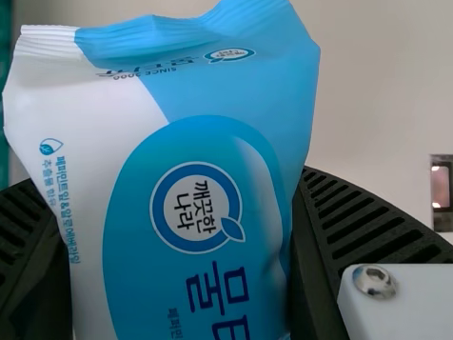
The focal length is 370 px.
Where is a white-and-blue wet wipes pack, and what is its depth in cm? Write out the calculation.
Pixel: (159, 130)
Endpoints: (30, 175), (299, 175)
Span in pixels = 299 - 30 = 269 px
Real span ≈ 6.4 cm
Distance = focal length * real span / span in pixels = 370 * 6.4 / 269 = 8.8 cm
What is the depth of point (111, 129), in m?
0.085
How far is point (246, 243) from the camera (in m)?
0.086
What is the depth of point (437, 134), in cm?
29.3
